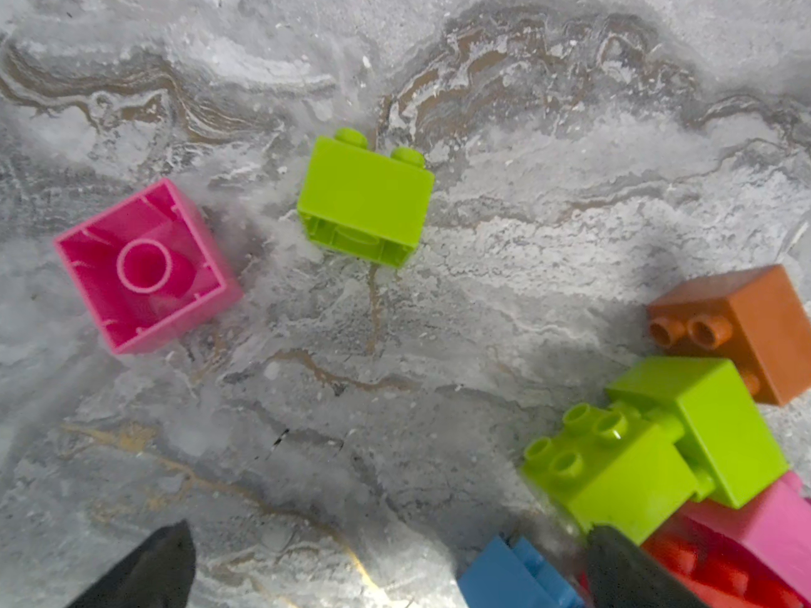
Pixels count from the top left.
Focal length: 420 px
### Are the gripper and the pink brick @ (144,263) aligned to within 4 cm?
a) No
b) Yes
a) No

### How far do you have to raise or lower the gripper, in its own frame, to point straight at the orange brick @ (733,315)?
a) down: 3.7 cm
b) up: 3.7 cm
b) up: 3.7 cm

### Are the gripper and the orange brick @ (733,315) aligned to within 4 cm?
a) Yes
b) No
b) No

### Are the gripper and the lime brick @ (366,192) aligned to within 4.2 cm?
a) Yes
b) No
b) No

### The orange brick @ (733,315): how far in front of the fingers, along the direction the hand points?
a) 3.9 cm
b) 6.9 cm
a) 3.9 cm

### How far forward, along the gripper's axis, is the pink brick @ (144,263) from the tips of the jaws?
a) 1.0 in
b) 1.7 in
b) 1.7 in

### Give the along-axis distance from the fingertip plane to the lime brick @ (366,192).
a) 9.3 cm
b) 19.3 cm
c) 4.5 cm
c) 4.5 cm

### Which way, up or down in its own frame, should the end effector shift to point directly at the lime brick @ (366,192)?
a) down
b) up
b) up

